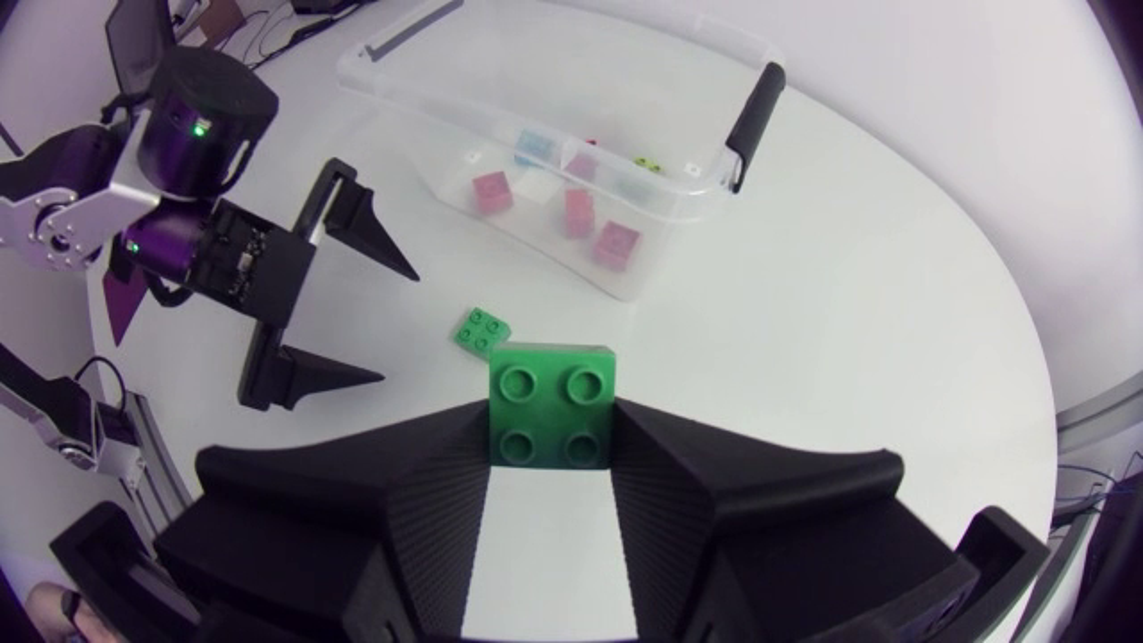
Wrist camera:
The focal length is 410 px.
Width-wise, the green duplo brick at (x=556, y=409) comes in at 30 mm.
Measured point to point, the black handle at (x=756, y=108) and the container at (x=411, y=145) are 261 mm apart.
Of the black handle at (x=756, y=108) and the container at (x=411, y=145), the camera is closer to the black handle.
From the viewpoint of this photo, the green duplo brick at (x=556, y=409) is 95 mm away.
